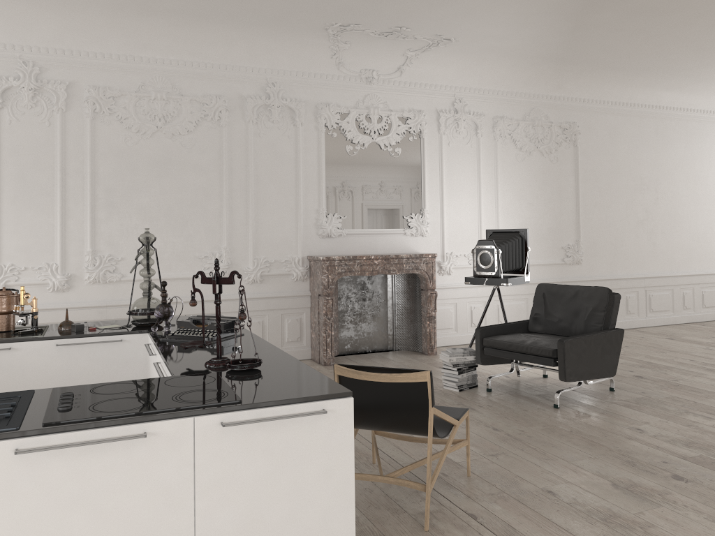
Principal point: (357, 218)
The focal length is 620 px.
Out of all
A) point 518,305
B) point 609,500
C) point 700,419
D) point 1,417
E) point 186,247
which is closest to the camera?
point 1,417

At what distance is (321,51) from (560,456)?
17.2ft

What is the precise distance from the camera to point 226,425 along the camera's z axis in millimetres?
2063

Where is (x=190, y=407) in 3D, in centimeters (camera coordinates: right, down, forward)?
(-57, 64, 210)

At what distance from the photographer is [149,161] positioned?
6769 mm

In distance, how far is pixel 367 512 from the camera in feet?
10.7

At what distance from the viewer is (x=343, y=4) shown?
625 cm

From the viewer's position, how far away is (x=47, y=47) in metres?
6.39

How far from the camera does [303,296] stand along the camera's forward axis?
290 inches

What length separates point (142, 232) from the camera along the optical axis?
672 centimetres

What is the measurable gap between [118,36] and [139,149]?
47.6 inches

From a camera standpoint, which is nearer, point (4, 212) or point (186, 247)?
point (4, 212)

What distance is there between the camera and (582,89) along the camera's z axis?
29.9 feet

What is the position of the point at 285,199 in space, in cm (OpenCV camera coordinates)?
(-86, -23, 736)

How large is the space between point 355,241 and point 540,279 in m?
2.91

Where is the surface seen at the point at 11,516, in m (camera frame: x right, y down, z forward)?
(-1.03, 0.89, 1.84)

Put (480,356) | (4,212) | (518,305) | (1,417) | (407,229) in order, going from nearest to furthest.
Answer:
1. (1,417)
2. (480,356)
3. (4,212)
4. (407,229)
5. (518,305)

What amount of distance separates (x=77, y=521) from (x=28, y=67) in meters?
5.63

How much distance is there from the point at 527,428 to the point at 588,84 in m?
6.09

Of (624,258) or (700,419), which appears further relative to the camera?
(624,258)

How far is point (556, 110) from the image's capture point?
8.99 metres

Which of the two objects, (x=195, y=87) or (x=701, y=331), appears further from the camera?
(x=701, y=331)

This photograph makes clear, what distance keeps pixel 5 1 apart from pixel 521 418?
6.08 meters
